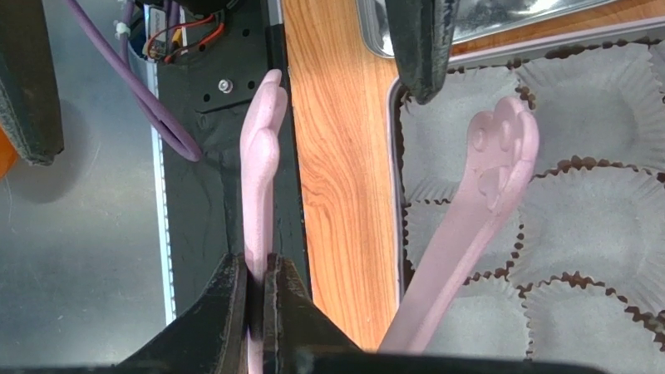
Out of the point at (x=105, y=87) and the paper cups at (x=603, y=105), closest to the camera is the paper cups at (x=603, y=105).
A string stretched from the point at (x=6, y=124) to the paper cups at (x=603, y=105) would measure 278 millimeters.
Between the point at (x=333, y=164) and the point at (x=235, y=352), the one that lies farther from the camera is the point at (x=333, y=164).
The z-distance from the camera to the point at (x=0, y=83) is 89 millimeters.
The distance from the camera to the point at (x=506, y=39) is 332 millimeters.
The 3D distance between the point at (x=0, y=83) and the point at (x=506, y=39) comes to 299 millimeters.
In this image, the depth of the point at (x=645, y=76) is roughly 283 millimeters.
